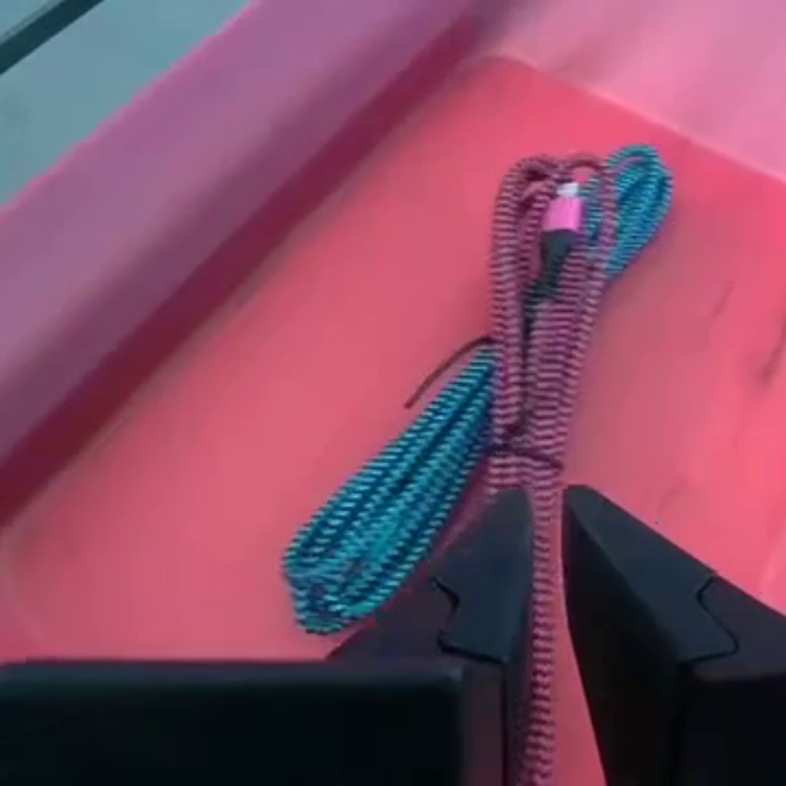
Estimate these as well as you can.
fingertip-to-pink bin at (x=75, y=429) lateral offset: 11.9 centimeters left
